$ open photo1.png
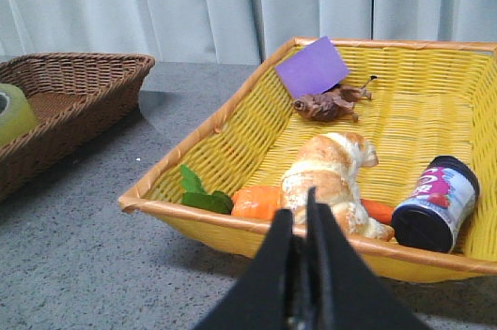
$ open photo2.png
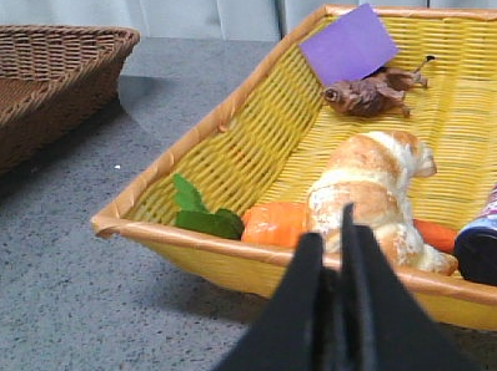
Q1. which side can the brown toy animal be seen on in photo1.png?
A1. Right

